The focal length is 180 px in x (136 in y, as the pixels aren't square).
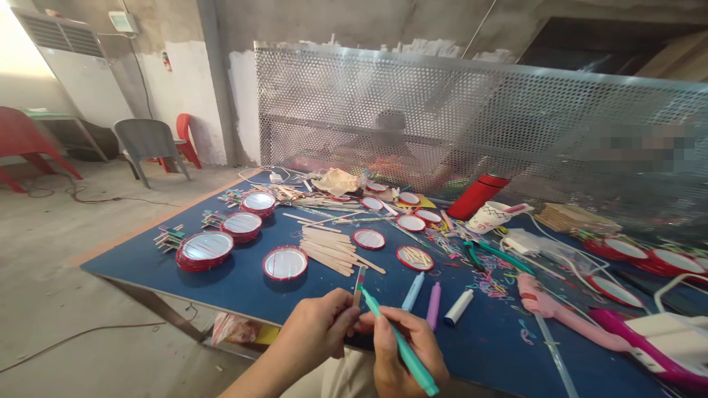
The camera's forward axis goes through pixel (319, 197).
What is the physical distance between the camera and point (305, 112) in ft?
18.664

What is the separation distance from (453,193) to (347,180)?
0.469 metres

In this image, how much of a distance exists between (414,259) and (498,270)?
189mm

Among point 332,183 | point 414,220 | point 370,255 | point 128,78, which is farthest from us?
point 128,78

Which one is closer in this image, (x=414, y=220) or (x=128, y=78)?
(x=414, y=220)

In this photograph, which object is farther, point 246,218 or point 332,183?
point 332,183

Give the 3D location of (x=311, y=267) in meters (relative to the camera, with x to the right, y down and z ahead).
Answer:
(-0.014, 0.168, 0.315)

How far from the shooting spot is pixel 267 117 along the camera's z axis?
60.8cm

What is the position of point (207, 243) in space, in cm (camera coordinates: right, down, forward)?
(-18.5, 10.2, 29.0)

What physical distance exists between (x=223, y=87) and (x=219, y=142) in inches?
31.43

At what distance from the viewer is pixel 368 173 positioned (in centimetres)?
67.4

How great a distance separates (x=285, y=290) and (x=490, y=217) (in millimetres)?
558

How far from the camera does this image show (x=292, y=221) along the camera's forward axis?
43.2 centimetres

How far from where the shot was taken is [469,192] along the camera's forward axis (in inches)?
20.73

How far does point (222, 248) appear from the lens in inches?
11.22

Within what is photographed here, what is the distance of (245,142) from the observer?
235.2cm

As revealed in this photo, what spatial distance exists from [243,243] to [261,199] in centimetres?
13.2

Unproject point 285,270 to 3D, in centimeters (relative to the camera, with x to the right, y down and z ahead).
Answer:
(-5.4, 15.3, 27.5)

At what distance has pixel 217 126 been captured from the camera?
213.2cm

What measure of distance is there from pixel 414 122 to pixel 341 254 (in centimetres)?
397.3

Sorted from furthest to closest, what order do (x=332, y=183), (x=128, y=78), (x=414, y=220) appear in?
(x=128, y=78)
(x=332, y=183)
(x=414, y=220)

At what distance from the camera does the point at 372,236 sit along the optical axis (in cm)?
41.3

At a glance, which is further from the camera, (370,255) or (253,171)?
(253,171)
